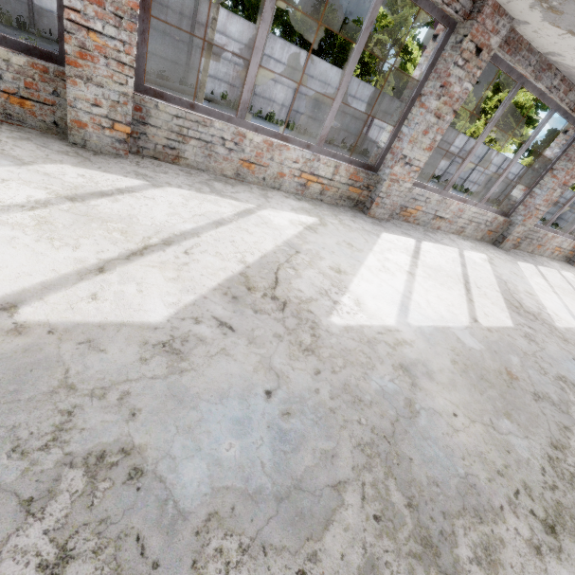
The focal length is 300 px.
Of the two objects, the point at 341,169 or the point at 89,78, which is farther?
the point at 341,169

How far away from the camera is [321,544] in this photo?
1.37 m

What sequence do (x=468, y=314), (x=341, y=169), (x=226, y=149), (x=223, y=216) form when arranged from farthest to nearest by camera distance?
(x=341, y=169), (x=226, y=149), (x=468, y=314), (x=223, y=216)

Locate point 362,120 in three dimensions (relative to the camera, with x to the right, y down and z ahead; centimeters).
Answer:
(493, -1098, 1988)

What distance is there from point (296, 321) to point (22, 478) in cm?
179

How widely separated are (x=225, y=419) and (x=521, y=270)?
7.70 metres

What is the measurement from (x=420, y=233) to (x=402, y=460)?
5118 millimetres

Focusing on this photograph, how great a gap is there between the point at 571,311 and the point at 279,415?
22.2ft

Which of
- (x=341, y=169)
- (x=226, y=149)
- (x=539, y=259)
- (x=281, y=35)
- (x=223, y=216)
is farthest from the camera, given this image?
(x=281, y=35)

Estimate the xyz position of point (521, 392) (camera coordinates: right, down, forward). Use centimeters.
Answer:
(228, 102, 293)

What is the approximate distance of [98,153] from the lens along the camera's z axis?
357cm

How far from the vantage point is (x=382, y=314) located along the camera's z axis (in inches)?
122

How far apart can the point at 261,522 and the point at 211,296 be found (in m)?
1.49

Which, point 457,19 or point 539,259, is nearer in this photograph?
point 457,19

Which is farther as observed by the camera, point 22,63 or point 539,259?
point 539,259

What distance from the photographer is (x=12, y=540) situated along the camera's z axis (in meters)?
1.06

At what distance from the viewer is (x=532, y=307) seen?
5.07 m

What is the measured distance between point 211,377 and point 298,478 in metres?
0.73

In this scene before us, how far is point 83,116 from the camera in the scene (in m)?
3.35

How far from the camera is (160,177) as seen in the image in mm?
3693

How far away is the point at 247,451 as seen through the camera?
1572 millimetres

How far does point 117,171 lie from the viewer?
134 inches

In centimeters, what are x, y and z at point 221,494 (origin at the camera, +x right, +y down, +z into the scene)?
(-30, 94, 138)
